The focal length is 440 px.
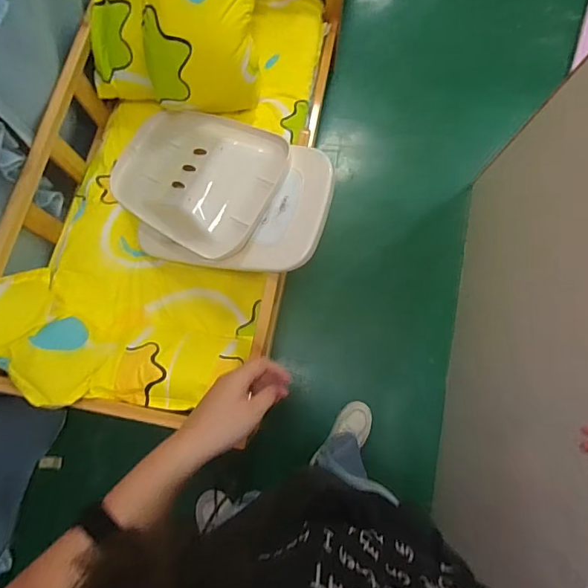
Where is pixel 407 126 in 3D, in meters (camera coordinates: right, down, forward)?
(0.483, -0.708, 1.772)

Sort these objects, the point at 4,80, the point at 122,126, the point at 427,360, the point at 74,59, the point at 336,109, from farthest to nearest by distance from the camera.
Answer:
the point at 336,109
the point at 427,360
the point at 122,126
the point at 74,59
the point at 4,80

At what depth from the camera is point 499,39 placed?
5.793 ft

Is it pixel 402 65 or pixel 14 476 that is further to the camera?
pixel 402 65

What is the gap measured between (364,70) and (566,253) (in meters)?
1.371

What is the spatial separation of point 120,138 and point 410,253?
101.5 cm

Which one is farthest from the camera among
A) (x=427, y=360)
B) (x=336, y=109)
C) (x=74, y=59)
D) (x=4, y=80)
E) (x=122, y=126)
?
(x=336, y=109)

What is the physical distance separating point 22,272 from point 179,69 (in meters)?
0.648

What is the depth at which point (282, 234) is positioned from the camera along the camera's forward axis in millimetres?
1004

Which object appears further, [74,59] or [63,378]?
[74,59]

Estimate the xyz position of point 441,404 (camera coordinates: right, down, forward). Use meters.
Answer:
(0.482, 0.355, 1.422)

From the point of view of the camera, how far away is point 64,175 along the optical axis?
122.1 cm

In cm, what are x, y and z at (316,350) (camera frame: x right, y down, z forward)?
(8.2, 19.1, 152.0)

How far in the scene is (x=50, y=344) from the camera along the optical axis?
0.947 meters

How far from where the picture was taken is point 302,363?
1505mm

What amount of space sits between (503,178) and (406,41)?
95.4 centimetres

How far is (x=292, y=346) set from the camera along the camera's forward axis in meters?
1.513

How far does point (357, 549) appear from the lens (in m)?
0.304

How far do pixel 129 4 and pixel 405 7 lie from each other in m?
1.250

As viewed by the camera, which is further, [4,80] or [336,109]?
[336,109]

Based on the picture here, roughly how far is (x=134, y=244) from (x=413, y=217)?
3.100 feet

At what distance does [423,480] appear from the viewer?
1389mm

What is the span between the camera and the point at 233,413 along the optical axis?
0.445 metres
